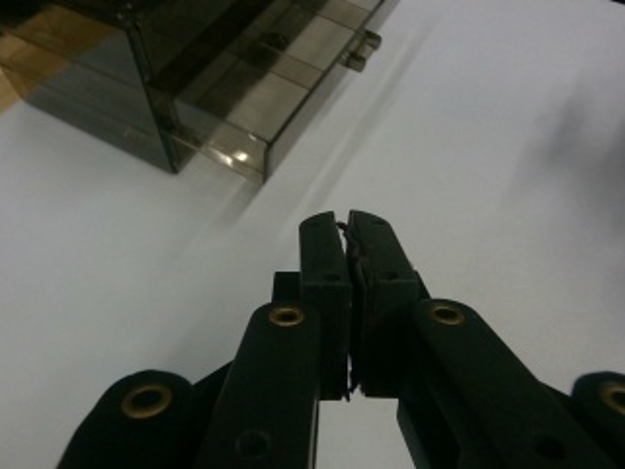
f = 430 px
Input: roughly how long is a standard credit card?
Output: A standard credit card is about 8.6 cm long.
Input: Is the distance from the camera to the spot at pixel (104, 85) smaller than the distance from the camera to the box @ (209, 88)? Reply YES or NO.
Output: YES
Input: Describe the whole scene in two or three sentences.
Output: A black two-finger gripper reaches in from the bottom edge over a plain white surface, with its fingers together. At the upper left is a see-through smoky plastic box with what looks like a drawer sticking out. There's a soft shadow on the right side.
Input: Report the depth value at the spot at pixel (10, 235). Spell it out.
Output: twenty-four centimetres
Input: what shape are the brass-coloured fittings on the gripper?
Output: Round rings
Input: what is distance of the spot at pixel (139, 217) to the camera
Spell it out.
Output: twenty-five centimetres
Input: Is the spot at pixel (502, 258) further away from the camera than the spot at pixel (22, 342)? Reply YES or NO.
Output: YES
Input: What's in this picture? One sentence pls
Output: A wrist-camera view of a black gripper over a white surface, facing a tinted transparent plastic container.
